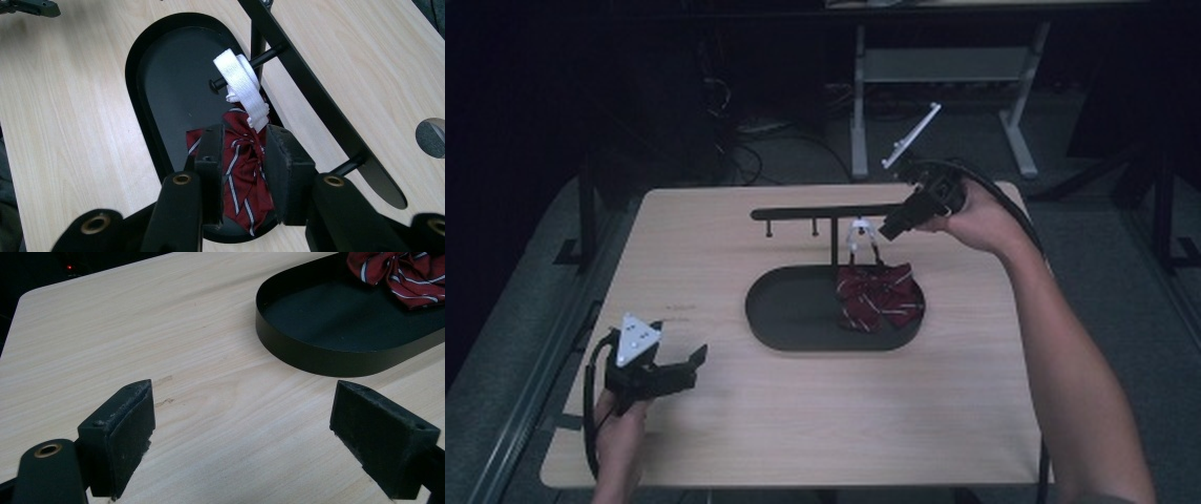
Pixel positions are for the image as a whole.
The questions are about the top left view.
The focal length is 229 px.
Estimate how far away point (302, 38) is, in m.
0.32
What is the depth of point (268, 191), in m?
0.24
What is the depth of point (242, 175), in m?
0.27
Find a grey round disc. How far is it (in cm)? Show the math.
Position in the image: (432, 138)
Endpoints: (430, 118), (430, 155)
Size in the image = 155 - 118 = 37 px
True size ~ 4.7 cm
Distance = focal length * true size / size in the image = 229 * 4.7 / 37 = 29.1 cm
